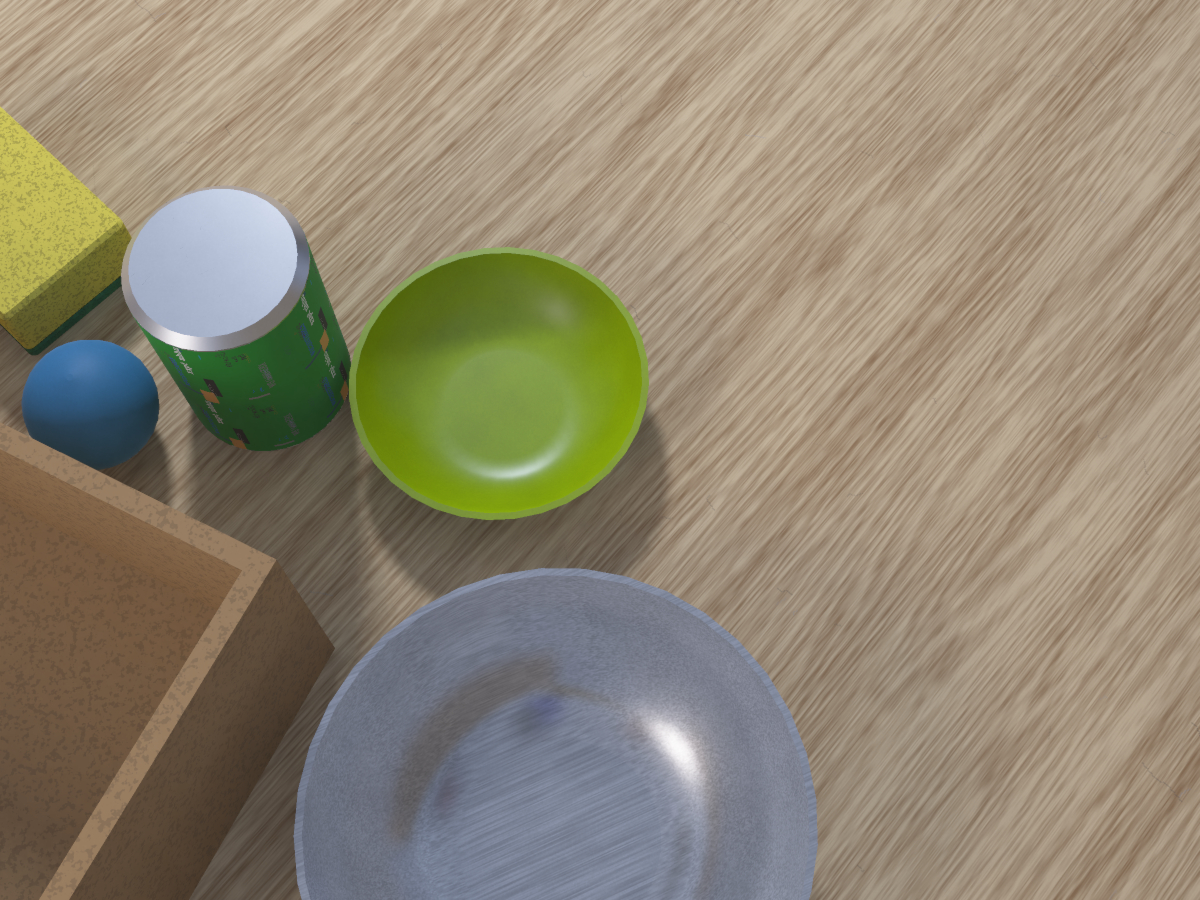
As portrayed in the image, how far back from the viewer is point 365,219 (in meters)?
0.736

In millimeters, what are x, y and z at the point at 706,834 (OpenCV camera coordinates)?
(42, 153, 614)

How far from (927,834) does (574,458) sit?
216mm

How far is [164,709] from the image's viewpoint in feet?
1.722

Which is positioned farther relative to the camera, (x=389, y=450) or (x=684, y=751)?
(x=389, y=450)

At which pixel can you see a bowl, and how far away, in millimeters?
(498, 383), 697 millimeters

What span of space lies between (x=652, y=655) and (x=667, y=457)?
103 mm

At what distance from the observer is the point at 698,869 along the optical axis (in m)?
0.610

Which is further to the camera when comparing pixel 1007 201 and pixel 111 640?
pixel 1007 201

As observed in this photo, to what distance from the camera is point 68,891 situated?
0.503m

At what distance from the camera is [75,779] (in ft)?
2.077

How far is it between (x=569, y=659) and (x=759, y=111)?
0.967 feet

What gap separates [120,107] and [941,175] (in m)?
0.403

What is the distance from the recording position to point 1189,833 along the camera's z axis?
24.47 inches

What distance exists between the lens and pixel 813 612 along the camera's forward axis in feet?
2.162

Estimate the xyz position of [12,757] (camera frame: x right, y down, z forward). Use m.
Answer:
(-0.243, 0.127, 0.637)

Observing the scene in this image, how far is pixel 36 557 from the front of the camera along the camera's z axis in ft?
2.198

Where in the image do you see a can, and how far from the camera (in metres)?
(239, 316), 0.593 metres
